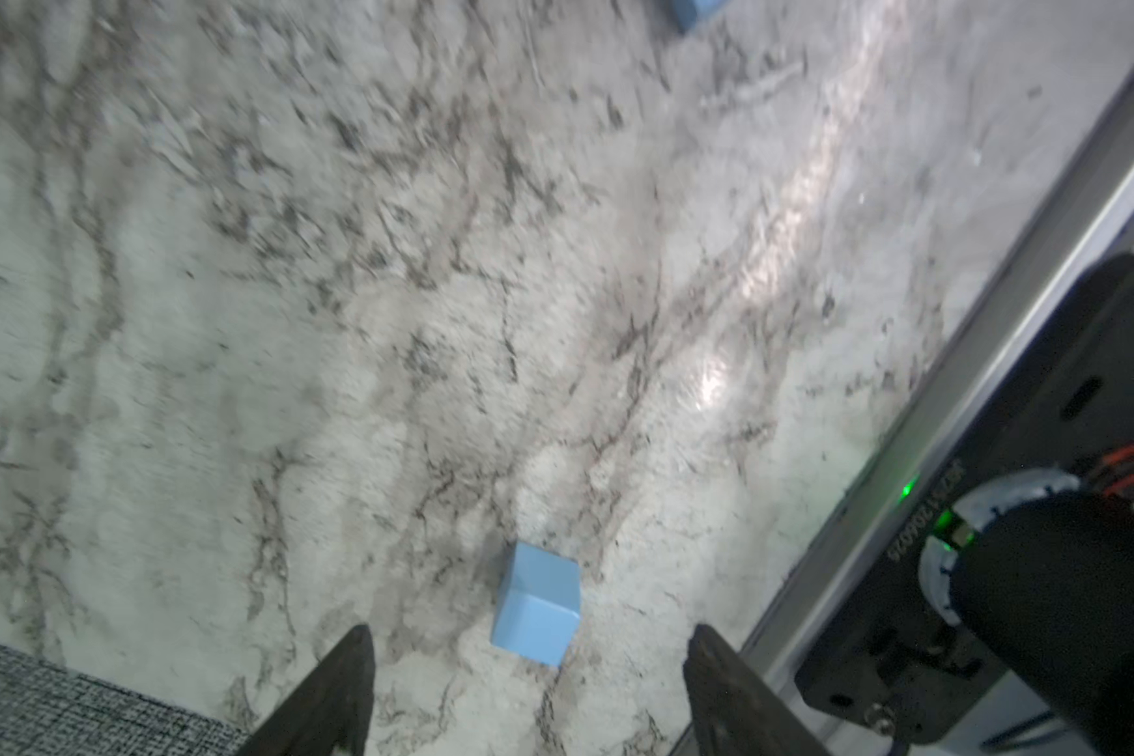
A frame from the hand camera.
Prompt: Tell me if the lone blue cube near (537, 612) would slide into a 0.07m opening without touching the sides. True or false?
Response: true

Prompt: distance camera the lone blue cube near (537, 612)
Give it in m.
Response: 0.174

